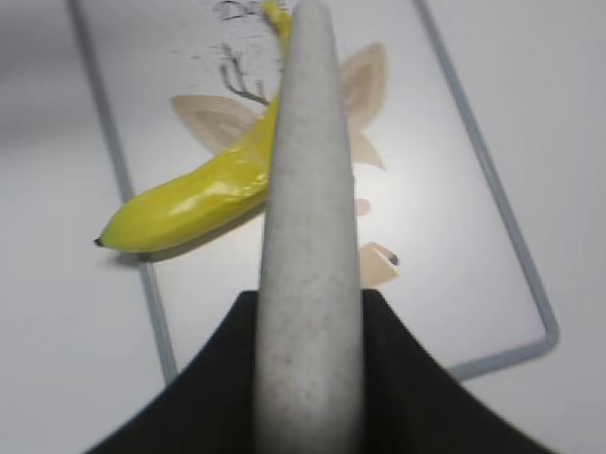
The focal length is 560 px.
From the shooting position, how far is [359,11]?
0.363m

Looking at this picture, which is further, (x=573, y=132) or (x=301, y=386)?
(x=573, y=132)

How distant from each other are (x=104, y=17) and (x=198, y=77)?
0.253ft

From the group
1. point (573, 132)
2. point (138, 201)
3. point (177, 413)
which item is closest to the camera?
point (177, 413)

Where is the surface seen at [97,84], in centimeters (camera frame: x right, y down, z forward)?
(-13.1, -9.1, 36.0)

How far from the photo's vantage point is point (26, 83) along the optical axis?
1.190ft

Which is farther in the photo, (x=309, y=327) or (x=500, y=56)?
(x=500, y=56)

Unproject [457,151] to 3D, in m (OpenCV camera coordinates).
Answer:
(0.095, -0.046, 0.341)

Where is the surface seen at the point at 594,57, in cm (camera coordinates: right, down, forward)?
(18.5, -10.8, 35.2)

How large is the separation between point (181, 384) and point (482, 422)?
43 millimetres

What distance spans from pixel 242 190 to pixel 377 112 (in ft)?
0.337

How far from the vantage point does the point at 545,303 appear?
32.2 cm

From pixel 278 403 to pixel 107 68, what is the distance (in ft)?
1.068

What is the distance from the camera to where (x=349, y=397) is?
90 mm

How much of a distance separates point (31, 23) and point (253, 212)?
0.195m

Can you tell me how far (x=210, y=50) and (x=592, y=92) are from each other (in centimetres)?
24.3

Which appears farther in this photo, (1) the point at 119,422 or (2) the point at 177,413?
(1) the point at 119,422

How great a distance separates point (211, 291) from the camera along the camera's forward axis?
32.9 centimetres

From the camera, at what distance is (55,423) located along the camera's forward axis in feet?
1.059

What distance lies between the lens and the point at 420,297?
32.4 centimetres

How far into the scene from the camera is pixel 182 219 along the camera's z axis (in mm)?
308

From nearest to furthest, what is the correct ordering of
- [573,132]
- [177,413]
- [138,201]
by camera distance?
[177,413] → [138,201] → [573,132]

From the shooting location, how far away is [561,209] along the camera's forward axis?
335 millimetres
